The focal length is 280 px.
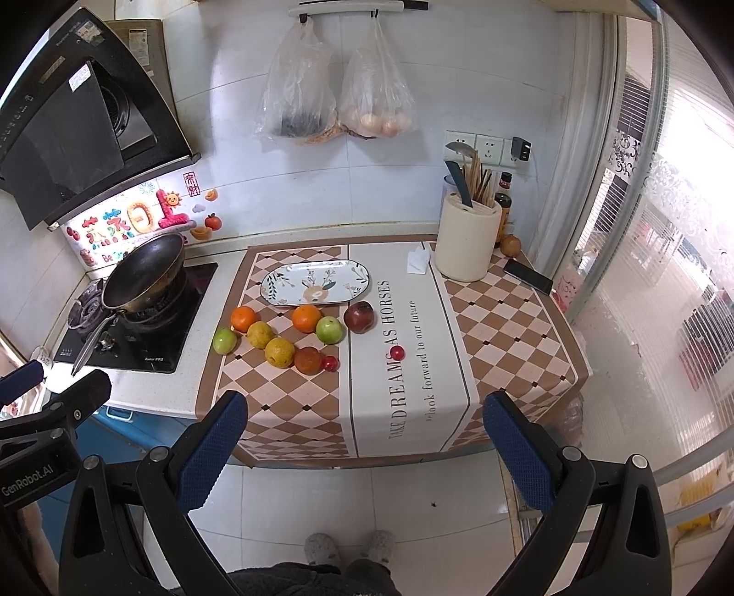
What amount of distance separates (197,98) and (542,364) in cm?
107.7

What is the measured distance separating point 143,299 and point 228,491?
0.997 meters

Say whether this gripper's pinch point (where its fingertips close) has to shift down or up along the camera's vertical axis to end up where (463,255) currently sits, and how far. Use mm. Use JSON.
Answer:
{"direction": "up", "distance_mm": 177}

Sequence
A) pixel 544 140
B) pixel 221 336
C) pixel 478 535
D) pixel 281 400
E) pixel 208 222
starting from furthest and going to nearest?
pixel 478 535 > pixel 208 222 > pixel 544 140 > pixel 221 336 > pixel 281 400

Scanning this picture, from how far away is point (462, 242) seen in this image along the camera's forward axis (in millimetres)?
643

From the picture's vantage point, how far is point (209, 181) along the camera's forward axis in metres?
0.681

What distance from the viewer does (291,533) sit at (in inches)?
35.45

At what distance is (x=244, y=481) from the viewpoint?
1057 millimetres

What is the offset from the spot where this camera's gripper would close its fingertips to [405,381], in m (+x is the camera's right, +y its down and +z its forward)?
(0.079, 0.100, 0.411)

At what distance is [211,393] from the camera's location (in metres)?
0.523

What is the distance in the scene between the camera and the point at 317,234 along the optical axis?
0.854m

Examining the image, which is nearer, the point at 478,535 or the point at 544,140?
the point at 544,140

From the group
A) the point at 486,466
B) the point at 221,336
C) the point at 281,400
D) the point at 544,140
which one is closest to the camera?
the point at 281,400

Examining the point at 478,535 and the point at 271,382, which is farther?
the point at 478,535

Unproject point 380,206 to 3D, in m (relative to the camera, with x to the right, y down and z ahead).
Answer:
(0.048, -0.315, 0.807)

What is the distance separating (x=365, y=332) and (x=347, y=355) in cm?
7.1

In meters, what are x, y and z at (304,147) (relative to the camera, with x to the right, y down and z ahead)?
(-0.161, -0.436, 0.649)

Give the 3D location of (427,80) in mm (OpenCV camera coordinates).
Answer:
(155, -573, 517)

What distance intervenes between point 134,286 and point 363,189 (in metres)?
0.766

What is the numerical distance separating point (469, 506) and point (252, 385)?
1.066 metres

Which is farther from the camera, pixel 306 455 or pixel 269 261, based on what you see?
pixel 269 261

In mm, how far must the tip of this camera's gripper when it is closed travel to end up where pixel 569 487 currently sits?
97

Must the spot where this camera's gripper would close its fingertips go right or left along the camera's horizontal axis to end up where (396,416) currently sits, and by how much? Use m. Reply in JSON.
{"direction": "right", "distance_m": 0.058}

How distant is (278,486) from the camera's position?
105.1 cm

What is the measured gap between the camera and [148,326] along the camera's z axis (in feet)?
2.063

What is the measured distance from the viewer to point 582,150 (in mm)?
512

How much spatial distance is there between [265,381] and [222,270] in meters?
0.443
